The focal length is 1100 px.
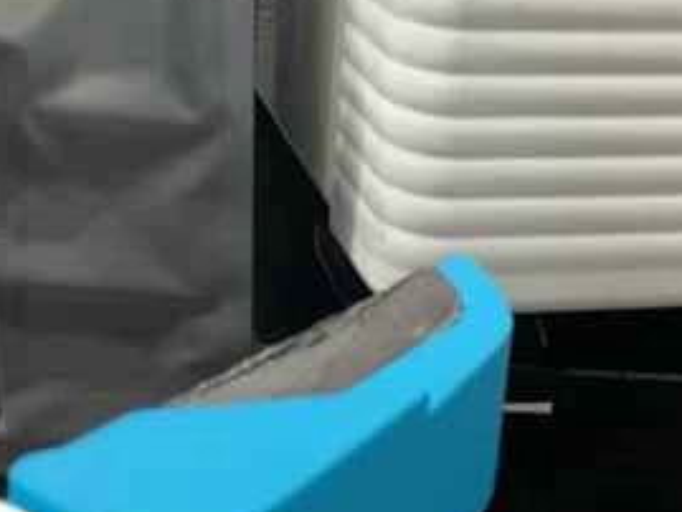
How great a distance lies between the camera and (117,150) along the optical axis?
23.0 cm

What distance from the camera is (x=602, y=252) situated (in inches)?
8.45

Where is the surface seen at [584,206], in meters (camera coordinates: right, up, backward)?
(0.046, 0.009, -0.209)

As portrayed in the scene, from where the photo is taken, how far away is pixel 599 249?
214 millimetres

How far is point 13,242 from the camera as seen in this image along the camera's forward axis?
0.782 feet

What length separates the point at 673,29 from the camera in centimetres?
19.5

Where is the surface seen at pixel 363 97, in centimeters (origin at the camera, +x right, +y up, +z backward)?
(0.4, 3.1, -21.3)

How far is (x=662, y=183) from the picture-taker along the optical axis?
8.24 inches

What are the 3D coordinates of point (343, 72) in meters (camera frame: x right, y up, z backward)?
(0.001, 0.038, -0.224)

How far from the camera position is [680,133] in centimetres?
20.4

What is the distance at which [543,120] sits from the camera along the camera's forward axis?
0.201 meters

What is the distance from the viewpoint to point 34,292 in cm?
24.4
